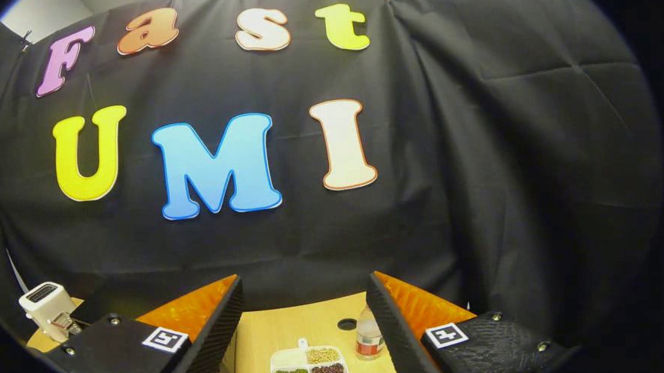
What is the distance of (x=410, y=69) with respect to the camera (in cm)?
75.3

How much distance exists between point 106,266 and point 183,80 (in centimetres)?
68.9

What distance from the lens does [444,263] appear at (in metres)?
0.766

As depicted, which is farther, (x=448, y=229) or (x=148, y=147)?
(x=448, y=229)

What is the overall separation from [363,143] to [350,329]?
59.3 cm

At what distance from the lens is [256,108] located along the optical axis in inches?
24.15

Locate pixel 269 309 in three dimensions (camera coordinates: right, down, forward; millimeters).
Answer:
(-173, 422, 622)

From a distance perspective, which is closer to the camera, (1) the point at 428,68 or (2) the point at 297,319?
(2) the point at 297,319

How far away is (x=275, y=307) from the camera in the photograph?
0.627m

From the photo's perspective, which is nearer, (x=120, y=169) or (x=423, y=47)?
(x=120, y=169)

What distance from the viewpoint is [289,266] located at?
64.7 cm

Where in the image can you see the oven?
(229, 364)

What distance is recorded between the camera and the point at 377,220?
2.404ft

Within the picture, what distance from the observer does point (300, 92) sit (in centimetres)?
65.8

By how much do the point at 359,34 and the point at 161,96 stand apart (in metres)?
0.726

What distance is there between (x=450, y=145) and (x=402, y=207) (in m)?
0.283

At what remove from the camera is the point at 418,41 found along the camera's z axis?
0.741 meters

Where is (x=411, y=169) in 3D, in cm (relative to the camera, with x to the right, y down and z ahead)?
(26.3, -6.2, 76.5)
